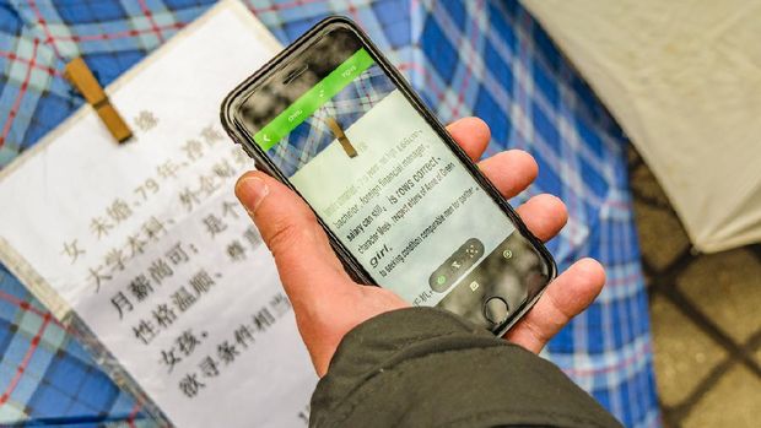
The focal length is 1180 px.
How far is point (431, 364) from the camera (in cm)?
58.5
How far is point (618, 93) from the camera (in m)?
0.917
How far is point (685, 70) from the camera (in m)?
0.889
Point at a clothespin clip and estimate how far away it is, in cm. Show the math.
Position in the image: (97, 98)
Edges: (71, 60), (127, 139)
Size in pixels = √((127 − 71)² + (139 − 60)²) = 97 px
Real size ≈ 6.3 cm
Depth = focal length × real size / size in pixels = 1180 × 6.3 / 97 = 76.6 cm
